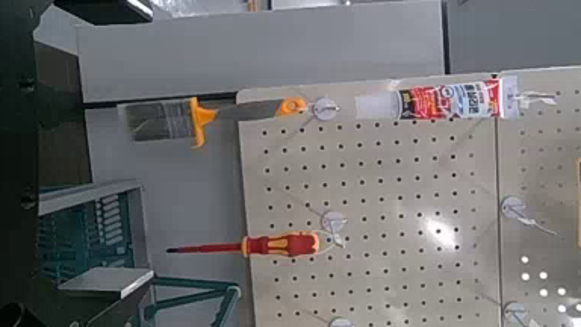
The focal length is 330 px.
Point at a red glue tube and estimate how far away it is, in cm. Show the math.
Position in the image: (481, 99)
Endpoints: (454, 83), (455, 116)
Size in pixels = √((455 - 454)² + (116 - 83)²) = 33 px
Actual size ≈ 4.1 cm
Depth = focal length × actual size / size in pixels = 330 × 4.1 / 33 = 41.0 cm
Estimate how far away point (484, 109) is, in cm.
40.7
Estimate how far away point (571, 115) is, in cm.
50.7
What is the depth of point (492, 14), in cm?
142.0
